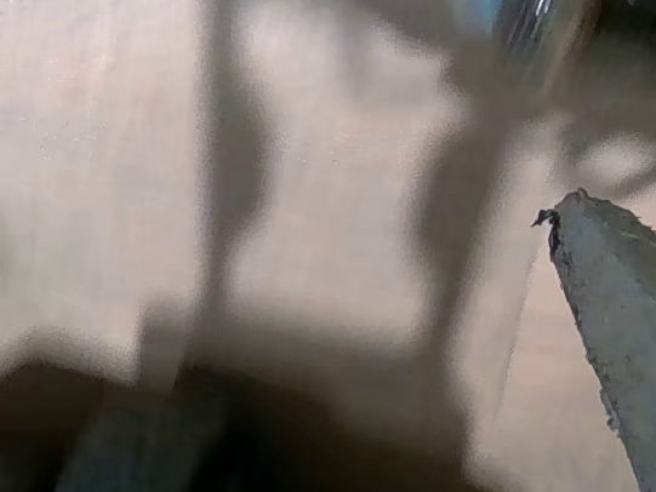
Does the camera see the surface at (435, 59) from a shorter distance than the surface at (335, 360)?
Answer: yes
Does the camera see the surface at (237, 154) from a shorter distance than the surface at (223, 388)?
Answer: yes
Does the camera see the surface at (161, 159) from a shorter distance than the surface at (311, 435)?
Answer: yes
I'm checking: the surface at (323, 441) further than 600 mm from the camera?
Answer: no
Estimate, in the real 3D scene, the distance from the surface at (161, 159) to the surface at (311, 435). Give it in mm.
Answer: I get 166 mm.
